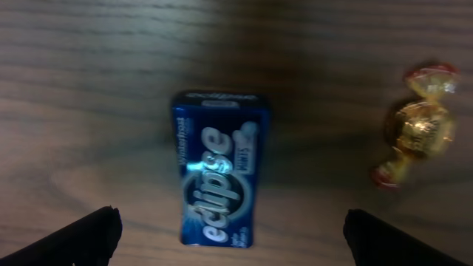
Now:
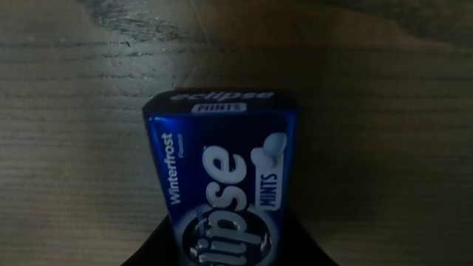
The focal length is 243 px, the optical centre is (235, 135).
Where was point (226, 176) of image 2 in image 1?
moved
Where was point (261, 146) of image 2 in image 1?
moved
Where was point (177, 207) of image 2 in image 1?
on the gripper
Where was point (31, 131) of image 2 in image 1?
out of view
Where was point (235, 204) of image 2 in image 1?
moved
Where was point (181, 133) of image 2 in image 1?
moved
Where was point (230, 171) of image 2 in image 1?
moved
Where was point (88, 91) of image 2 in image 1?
out of view
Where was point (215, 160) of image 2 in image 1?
moved
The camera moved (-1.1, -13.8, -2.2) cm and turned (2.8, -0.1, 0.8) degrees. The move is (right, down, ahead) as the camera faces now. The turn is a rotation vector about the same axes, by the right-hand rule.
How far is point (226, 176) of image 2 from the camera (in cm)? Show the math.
In image 1: it moved, so can't triangulate
Depth by eye ~ 6.0 cm
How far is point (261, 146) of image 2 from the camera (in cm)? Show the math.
In image 1: it moved, so can't triangulate
Depth by eye ~ 5.7 cm
